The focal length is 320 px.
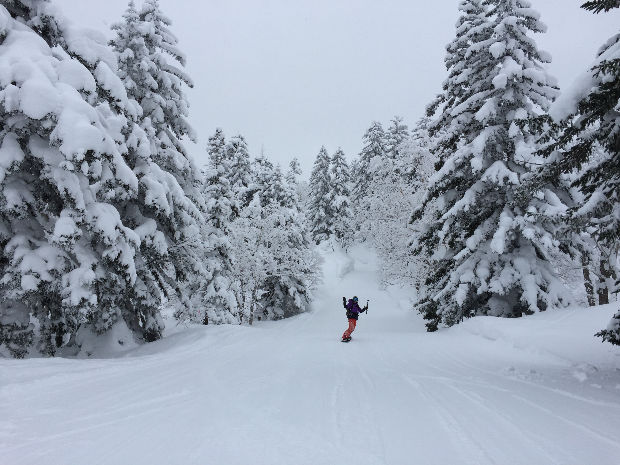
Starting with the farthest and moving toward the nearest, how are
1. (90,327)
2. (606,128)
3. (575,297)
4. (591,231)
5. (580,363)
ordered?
1. (575,297)
2. (90,327)
3. (591,231)
4. (580,363)
5. (606,128)

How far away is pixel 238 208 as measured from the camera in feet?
64.5

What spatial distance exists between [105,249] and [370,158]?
41.2 metres

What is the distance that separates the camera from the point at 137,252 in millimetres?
9250

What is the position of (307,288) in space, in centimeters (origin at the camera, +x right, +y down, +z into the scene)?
(-19, 499, 2806)

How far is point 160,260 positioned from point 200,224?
436cm

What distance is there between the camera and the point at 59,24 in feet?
24.2

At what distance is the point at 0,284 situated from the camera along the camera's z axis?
6594mm

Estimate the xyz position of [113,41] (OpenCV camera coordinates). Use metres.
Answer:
(-6.77, -6.58, 10.89)

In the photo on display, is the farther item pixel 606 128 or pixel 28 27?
pixel 28 27

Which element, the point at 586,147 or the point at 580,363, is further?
the point at 580,363

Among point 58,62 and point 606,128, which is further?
point 58,62

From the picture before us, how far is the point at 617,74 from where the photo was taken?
414 centimetres

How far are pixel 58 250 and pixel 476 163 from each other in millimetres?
11398

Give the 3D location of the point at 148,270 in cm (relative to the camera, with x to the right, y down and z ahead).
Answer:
(-534, 124, 1047)

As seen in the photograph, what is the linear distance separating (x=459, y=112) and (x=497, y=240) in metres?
4.75

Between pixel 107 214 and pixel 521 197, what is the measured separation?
8.66 m

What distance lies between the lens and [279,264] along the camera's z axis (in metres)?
23.8

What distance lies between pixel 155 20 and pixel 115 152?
7.61 metres

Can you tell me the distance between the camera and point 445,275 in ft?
39.4

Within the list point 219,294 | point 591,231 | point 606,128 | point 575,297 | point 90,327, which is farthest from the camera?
point 575,297

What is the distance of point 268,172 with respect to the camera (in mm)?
31156

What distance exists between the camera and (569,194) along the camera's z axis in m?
9.70
